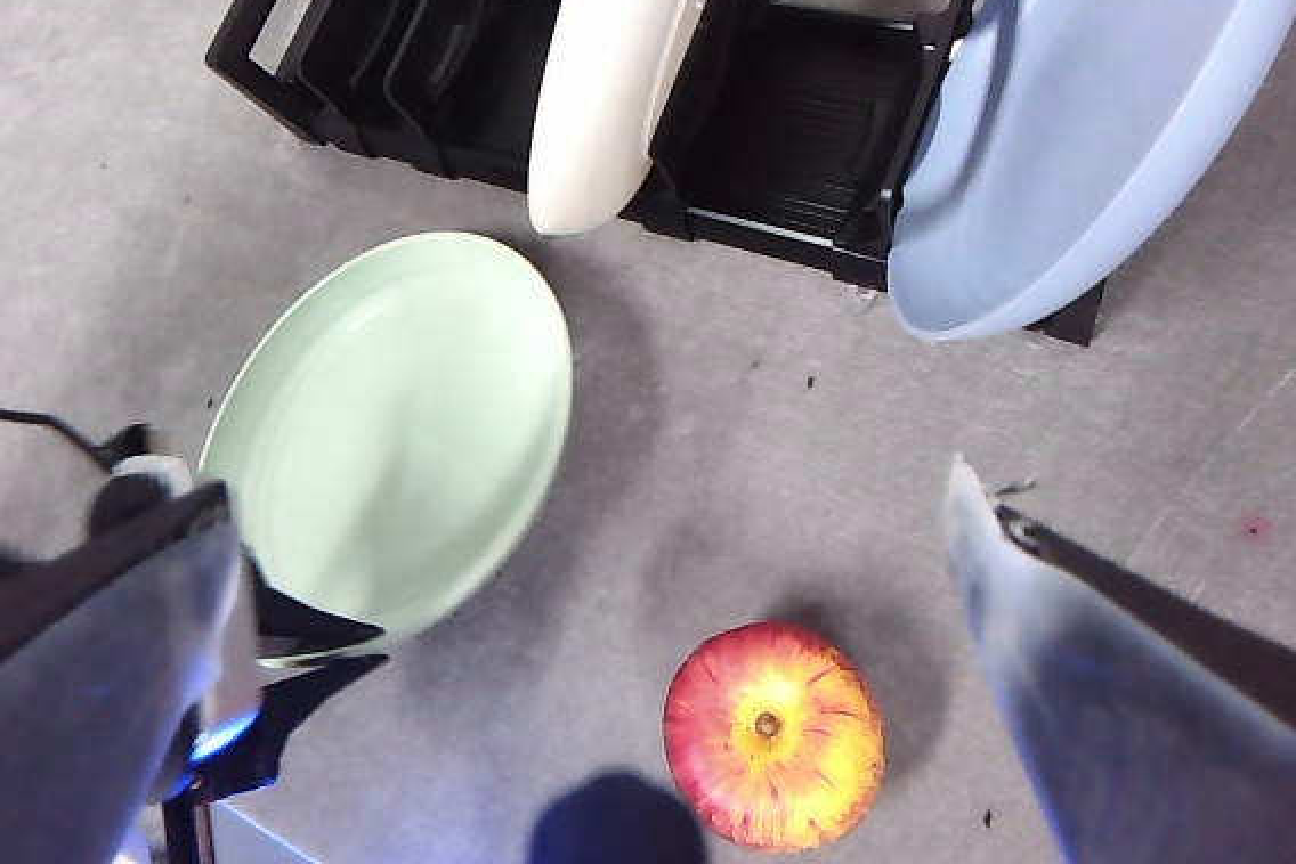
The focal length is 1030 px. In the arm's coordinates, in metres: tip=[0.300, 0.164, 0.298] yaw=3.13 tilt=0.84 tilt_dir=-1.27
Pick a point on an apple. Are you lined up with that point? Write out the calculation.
Apple: pixel (754, 680)
Spot straight below the gripper: (840, 684)
Error right in the image ≈ 0.025 m (as if seen from straight overhead; perspective puts the point's pixel left of the landing spot)
Error up in the image ≈ -0.024 m
Image right, in the arm's axes = (cos(yaw), sin(yaw)) = (cos(3.13), sin(3.13)) = (-1.000, 0.012)
Image up, in the arm's axes = (-sin(yaw), cos(yaw)) = (-0.012, -1.000)
Move = error right · image right + error up · image up = 0.025 · (-1.000, 0.012) + (-0.024) · (-0.012, -1.000) = (-0.025, 0.024) m
Goal = tip + move = (0.300, 0.164) + (-0.025, 0.024) = (0.275, 0.188) m
Length of the move = √((-0.025)² + 0.024²) = 0.035 m
Lined up (within 0.02 m)? 0.035 ≥ 0.02, so no
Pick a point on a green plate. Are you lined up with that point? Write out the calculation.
Green plate: pixel (384, 443)
Spot straight below the gripper: (840, 684)
Error right in the image ≈ -0.200 m
Error up in the image ≈ 0.109 m
Image right, in the arm's axes = (cos(yaw), sin(yaw)) = (cos(3.13), sin(3.13)) = (-1.000, 0.012)
Image up, in the arm's axes = (-sin(yaw), cos(yaw)) = (-0.012, -1.000)
Move = error right · image right + error up · image up = -0.200 · (-1.000, 0.012) + 0.109 · (-0.012, -1.000) = (0.199, -0.111) m
Goal = tip + move = (0.300, 0.164) + (0.199, -0.111) = (0.499, 0.053) m
Length of the move = √(0.199² + (-0.111)²) = 0.228 m
Lined up (within 0.02 m)? 0.228 ≥ 0.02, so no
